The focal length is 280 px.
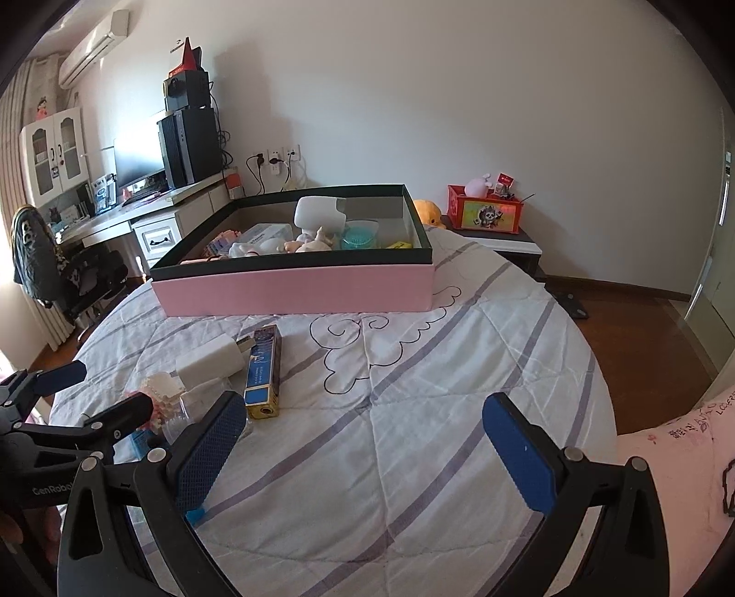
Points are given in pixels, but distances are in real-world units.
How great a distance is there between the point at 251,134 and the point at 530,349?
4.929 ft

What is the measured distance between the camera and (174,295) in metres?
0.24

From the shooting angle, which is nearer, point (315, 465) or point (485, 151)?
point (315, 465)

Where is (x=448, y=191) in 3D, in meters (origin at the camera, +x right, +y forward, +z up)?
(0.425, 1.267, 0.609)

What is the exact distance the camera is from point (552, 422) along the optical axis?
14.1 centimetres

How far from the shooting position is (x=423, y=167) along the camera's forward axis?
1208mm

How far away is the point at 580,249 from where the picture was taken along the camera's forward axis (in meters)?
1.33

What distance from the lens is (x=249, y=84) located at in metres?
0.97

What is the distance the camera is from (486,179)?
3.541ft

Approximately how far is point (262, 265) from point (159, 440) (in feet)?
0.52

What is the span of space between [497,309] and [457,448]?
0.14m

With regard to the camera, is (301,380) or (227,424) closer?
(227,424)

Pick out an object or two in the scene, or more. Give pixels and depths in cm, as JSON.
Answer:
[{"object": "slim box", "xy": [263, 372], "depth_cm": 18.0}, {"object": "pink box", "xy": [294, 285], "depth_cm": 23.3}, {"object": "red toy box", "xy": [487, 211], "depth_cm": 110.7}]

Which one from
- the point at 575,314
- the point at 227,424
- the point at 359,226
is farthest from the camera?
the point at 575,314

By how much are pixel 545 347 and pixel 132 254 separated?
2.54 m

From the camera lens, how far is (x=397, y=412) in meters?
0.16

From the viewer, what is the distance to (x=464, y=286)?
266mm

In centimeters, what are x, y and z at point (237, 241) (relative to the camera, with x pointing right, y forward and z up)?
(-15.0, 31.1, 8.8)
